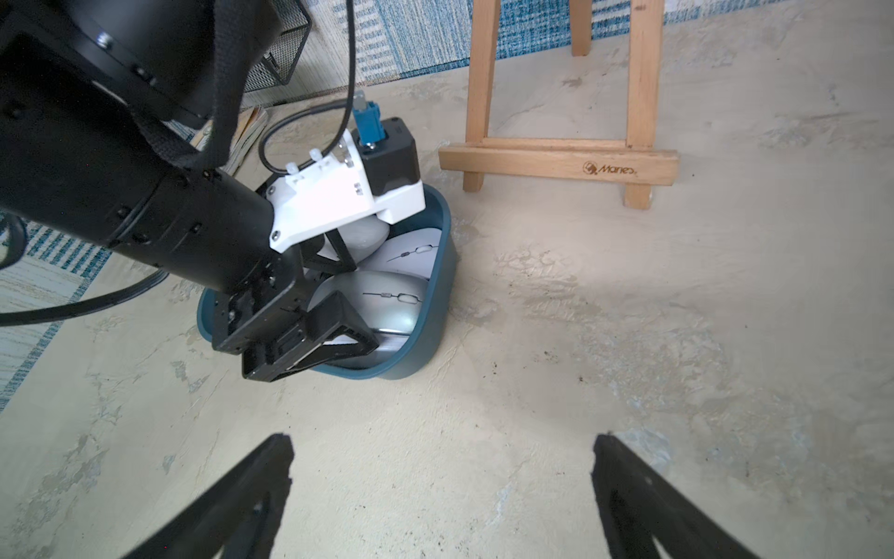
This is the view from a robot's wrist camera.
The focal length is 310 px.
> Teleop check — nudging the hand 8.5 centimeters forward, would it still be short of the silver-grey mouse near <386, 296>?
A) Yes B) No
A)
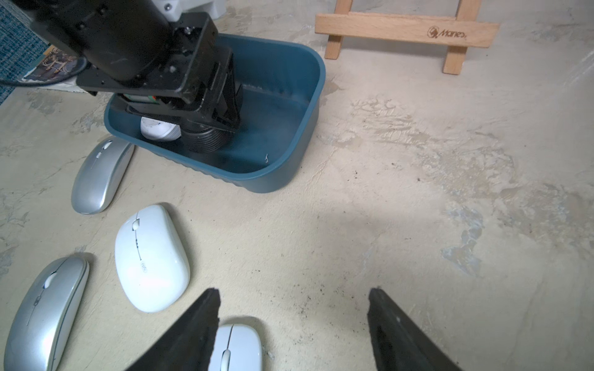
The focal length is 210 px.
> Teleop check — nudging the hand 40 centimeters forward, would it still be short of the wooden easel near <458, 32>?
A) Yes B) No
B)
